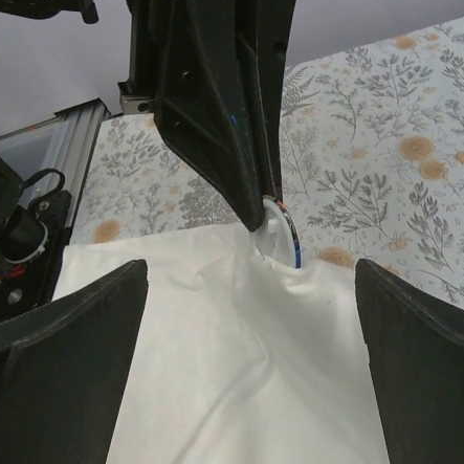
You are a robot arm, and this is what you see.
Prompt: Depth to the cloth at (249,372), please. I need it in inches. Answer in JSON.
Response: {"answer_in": 14.7}

